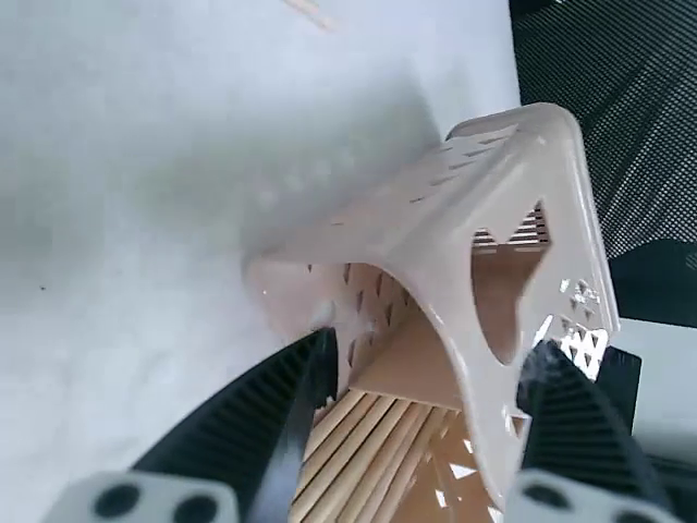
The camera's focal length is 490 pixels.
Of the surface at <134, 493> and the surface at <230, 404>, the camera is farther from the surface at <230, 404>.
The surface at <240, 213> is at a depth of twenty-one centimetres.
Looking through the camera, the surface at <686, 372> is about one hundred forty centimetres away.
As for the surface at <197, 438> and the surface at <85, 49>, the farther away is the surface at <85, 49>.
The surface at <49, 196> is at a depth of fifteen centimetres.
